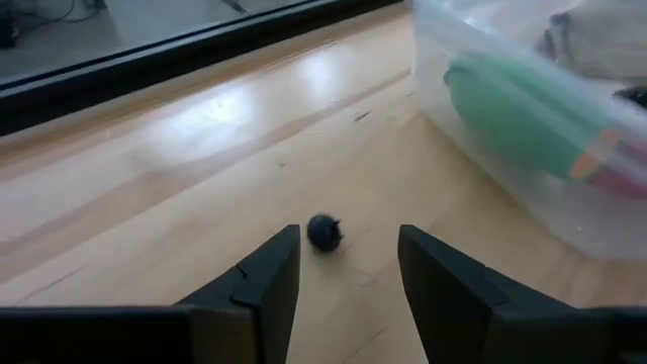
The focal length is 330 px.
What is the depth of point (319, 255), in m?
0.139
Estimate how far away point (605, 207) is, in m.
0.130
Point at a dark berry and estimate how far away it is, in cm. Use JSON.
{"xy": [324, 232], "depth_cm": 13.9}
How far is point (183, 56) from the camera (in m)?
0.219
